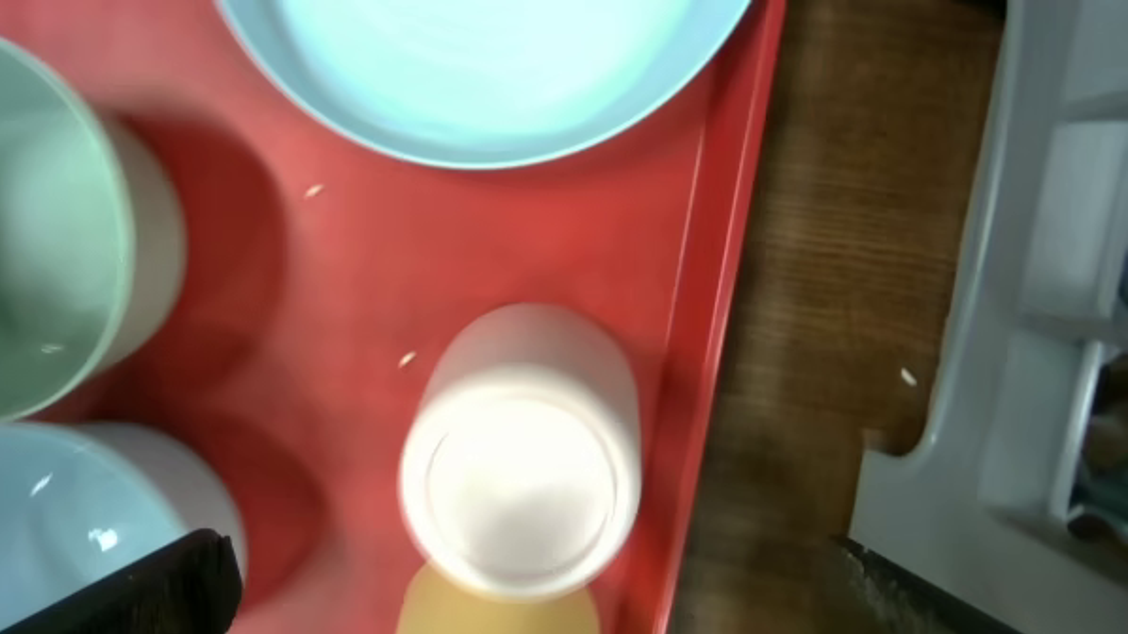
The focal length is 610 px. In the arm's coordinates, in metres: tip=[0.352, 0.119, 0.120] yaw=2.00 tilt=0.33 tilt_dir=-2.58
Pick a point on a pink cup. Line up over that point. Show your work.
Pink cup: pixel (523, 463)
Spot straight below the gripper: (527, 468)
Error right in the image ~ -0.001 m
Error up in the image ~ 0.000 m
Image right, in the arm's axes = (cos(yaw), sin(yaw)) = (cos(2.00), sin(2.00)) = (-0.416, 0.909)
Image up, in the arm's axes = (-sin(yaw), cos(yaw)) = (-0.909, -0.416)
Move = error right * image right + error up * image up = -0.001 * (-0.416, 0.909) + 0.000 * (-0.909, -0.416) = (0.000, -0.001) m
Goal = tip + move = (0.352, 0.119) + (0.000, -0.001) = (0.352, 0.118) m
Length of the move = sqrt(0.000**2 + (-0.001)**2) = 0.001 m
Lined up to begin with (within 0.02 m)? 0.001 < 0.02, so yes
